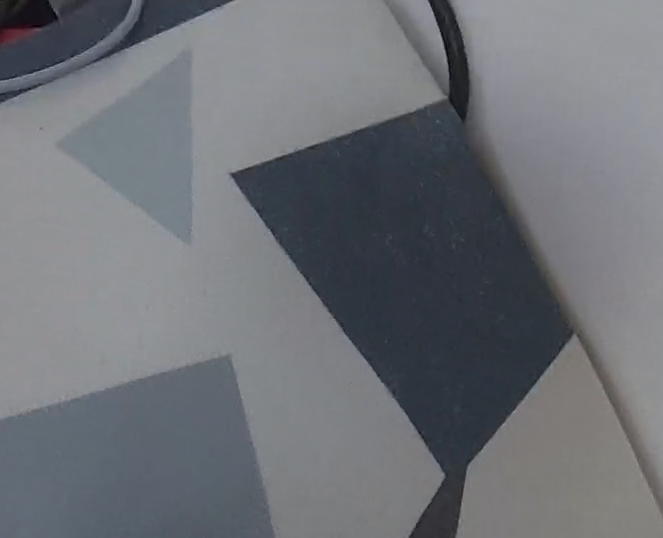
Measured from the camera, the point at column 631, row 298 is 21.6 centimetres away.
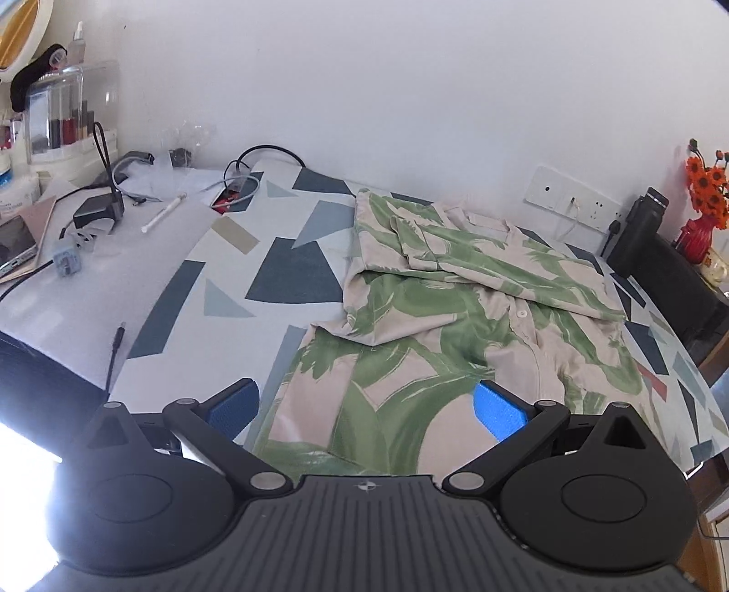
Measured from the camera, the point at column 592, row 282 is 52.0 centimetres away.
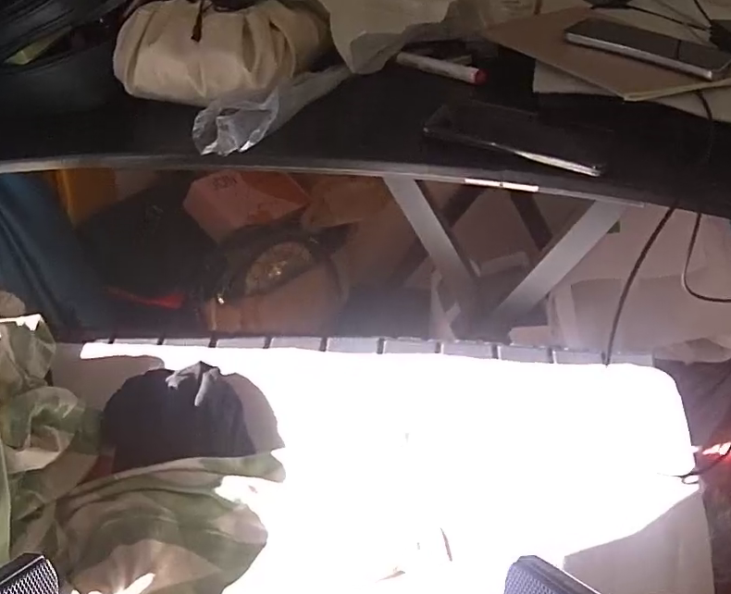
Measured from the camera, the point at column 575, row 332 is 90.0 centimetres away.
